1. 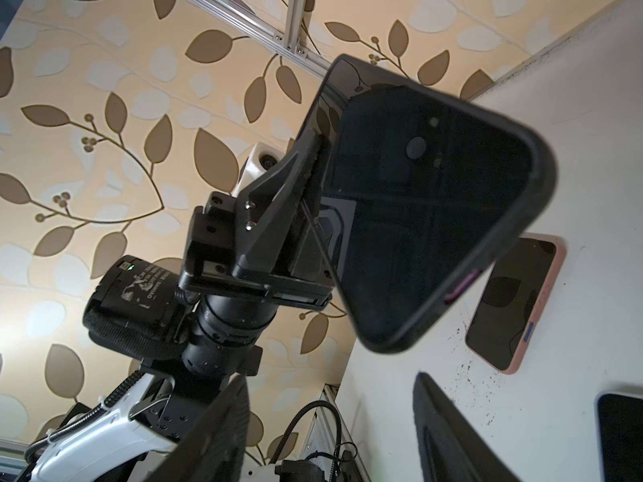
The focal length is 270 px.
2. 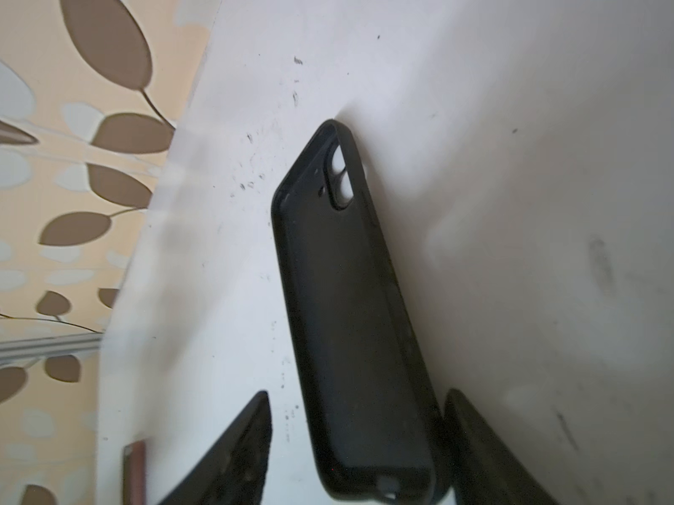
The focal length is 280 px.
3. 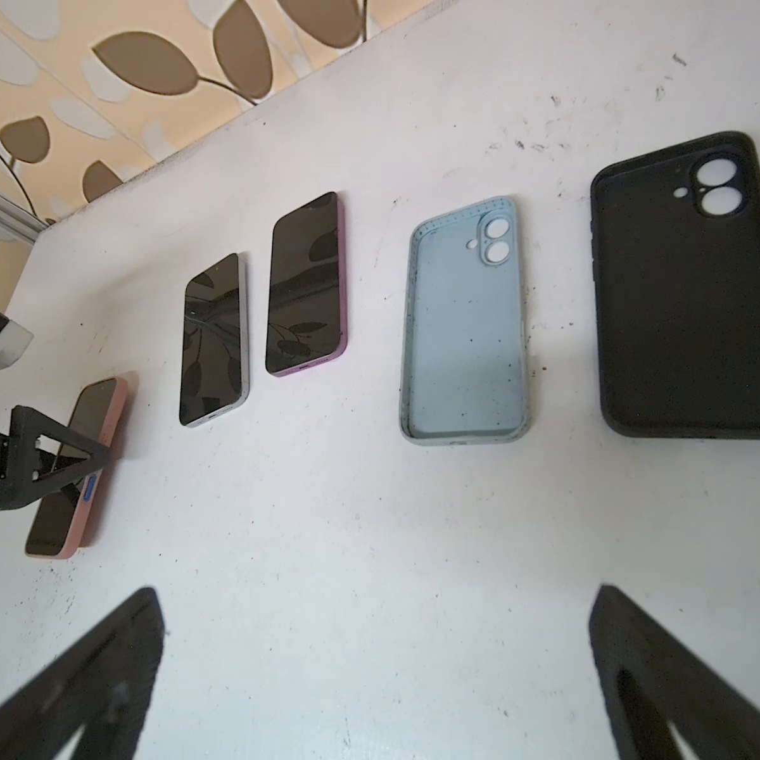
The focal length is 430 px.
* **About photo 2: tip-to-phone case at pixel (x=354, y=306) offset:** left 0.0 centimeters, up 0.7 centimeters and forward 4.2 centimeters
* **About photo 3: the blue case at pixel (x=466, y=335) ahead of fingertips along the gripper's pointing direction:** 18.0 centimeters
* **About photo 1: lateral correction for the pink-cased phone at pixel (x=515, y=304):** right
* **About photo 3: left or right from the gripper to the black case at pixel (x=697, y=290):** right
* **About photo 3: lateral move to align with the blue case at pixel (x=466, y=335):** right 5.8 centimeters
